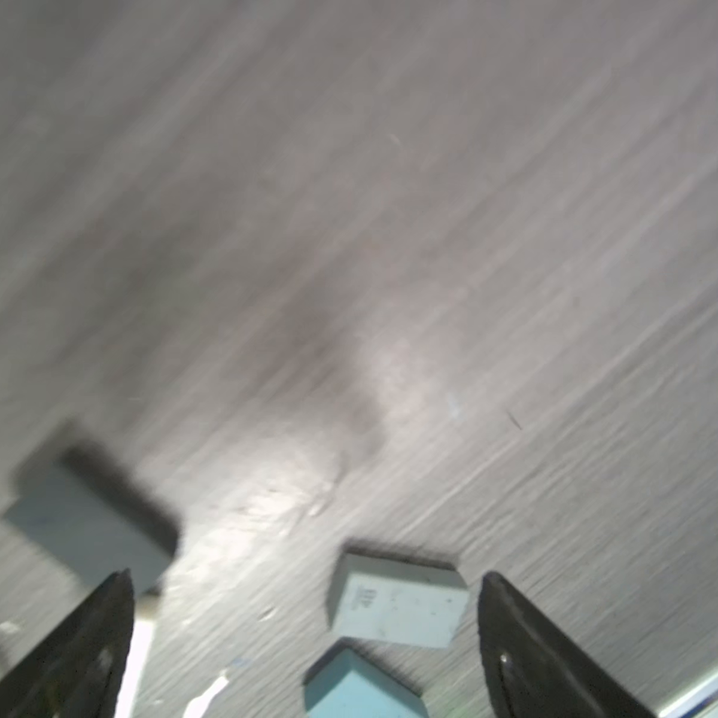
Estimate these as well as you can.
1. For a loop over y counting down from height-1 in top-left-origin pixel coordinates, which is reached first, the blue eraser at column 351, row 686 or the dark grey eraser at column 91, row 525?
the blue eraser
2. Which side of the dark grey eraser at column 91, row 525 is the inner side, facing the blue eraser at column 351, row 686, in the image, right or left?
right
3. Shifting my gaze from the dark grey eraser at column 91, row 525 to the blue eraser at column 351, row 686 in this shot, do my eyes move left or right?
right
